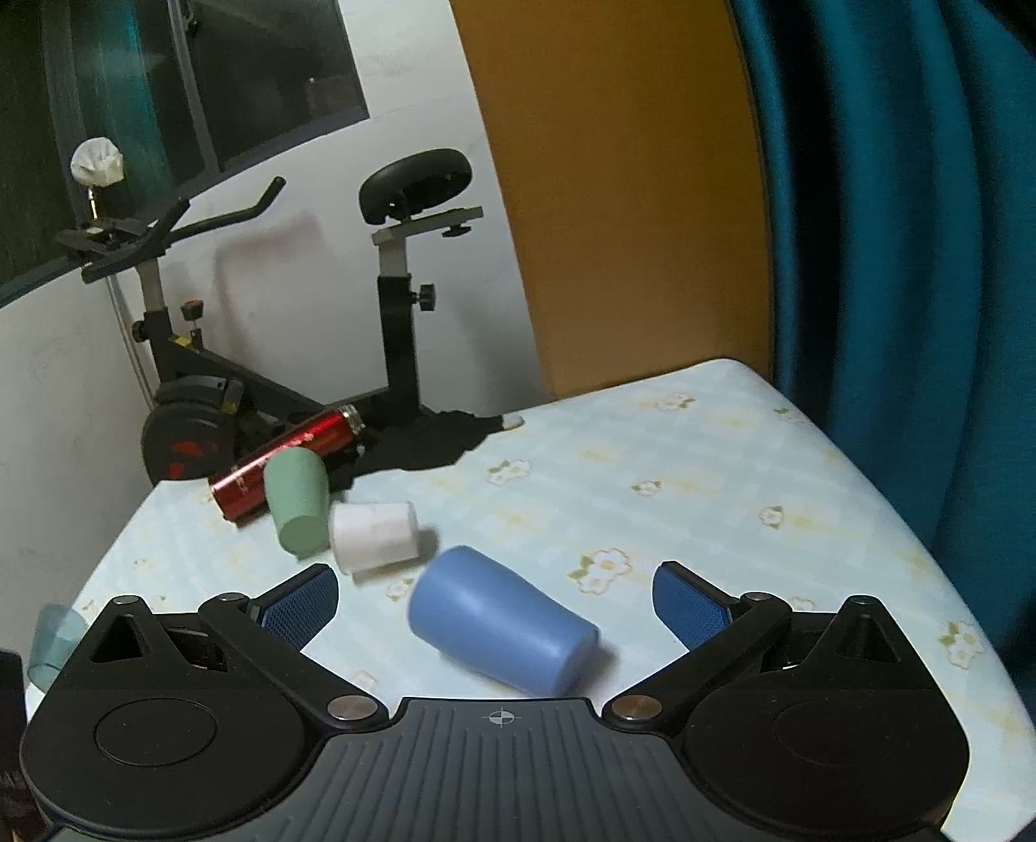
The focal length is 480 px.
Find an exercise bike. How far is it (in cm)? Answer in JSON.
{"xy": [389, 273], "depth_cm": 80.4}
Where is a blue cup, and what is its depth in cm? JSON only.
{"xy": [502, 625], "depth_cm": 25.1}
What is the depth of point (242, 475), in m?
0.478
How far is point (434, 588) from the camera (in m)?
0.272
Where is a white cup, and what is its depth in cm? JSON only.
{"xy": [376, 535], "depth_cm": 36.3}
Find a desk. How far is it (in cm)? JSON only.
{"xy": [713, 493], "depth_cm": 36.9}
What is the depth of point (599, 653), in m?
0.279
